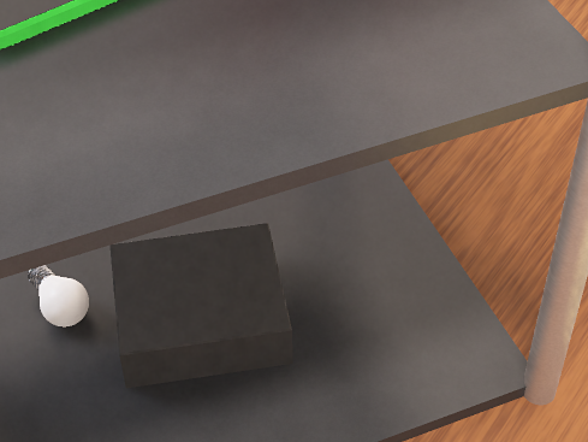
What's the distance to the bulb at (x=59, y=296) from the camera position? Give it in centimetres.
56 centimetres
Tell me how far it is between the bulb at (x=59, y=296) and the box at (x=200, y=305). Give it in centimetres.
7 centimetres
What depth does the camera see the spot at pixel (x=65, y=392) at? Give it in centimetres.
55 centimetres
What is the depth value of the spot at pixel (x=170, y=259)? Give it in centimetres.
57 centimetres
In this picture, how far from the camera is the spot at pixel (x=576, y=290)? Give it in centimetres.
49 centimetres
